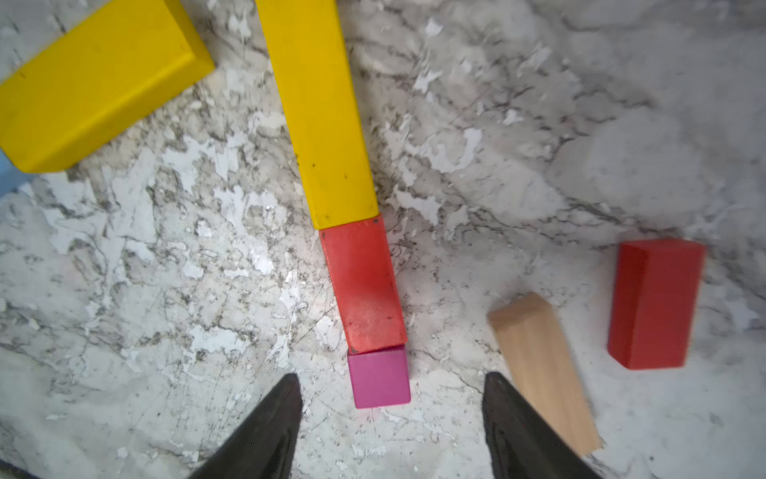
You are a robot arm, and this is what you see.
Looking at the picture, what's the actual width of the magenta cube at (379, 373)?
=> 1.1 in
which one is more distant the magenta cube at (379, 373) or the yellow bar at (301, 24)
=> the magenta cube
